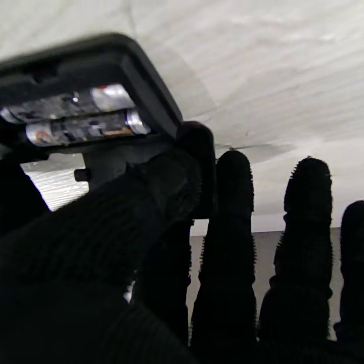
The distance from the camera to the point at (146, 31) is 6.6 centimeters.
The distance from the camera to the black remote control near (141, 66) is 7.3 centimeters.
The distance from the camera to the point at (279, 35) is 6.3 centimeters.
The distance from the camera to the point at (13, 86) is 8.1 centimeters.
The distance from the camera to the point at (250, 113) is 9.6 centimeters.
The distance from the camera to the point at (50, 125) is 10.1 centimeters.
